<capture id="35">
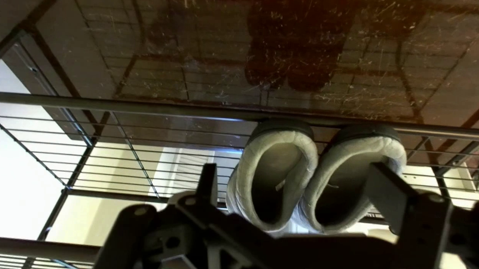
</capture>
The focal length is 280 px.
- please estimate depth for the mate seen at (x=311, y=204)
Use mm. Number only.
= 373
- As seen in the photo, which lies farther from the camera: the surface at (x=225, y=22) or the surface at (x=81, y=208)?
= surface at (x=81, y=208)
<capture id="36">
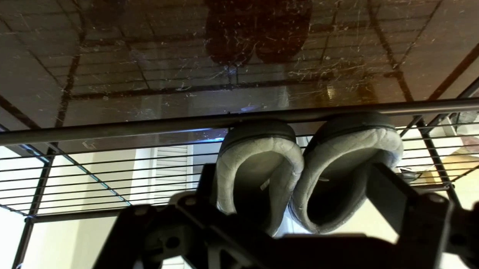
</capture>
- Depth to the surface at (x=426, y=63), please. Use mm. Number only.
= 457
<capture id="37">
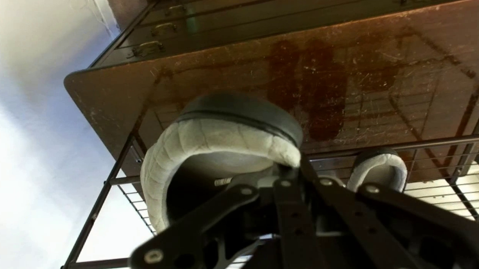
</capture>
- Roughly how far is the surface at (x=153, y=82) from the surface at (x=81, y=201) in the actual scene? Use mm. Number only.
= 629
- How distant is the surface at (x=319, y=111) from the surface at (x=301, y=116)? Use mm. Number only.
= 43
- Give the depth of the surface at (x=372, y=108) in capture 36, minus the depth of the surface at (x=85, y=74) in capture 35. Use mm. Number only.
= -247
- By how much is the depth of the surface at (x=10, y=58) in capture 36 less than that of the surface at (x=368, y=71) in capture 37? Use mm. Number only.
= 191
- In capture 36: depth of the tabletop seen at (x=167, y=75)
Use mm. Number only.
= 442
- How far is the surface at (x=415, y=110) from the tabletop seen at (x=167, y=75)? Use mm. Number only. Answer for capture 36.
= 341
